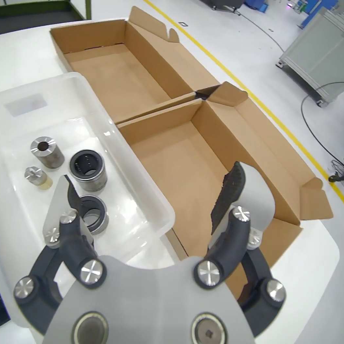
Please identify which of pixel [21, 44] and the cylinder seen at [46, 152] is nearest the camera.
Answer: The closer one is the cylinder seen at [46, 152].
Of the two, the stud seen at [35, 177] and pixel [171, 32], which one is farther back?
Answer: The more distant is pixel [171, 32].
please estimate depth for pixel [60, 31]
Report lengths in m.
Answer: It's about 0.326 m away.
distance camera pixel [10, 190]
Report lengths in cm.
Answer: It's about 23.3 cm away.
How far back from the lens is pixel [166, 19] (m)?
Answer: Roughly 1.901 m.
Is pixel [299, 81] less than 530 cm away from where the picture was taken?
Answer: Yes.
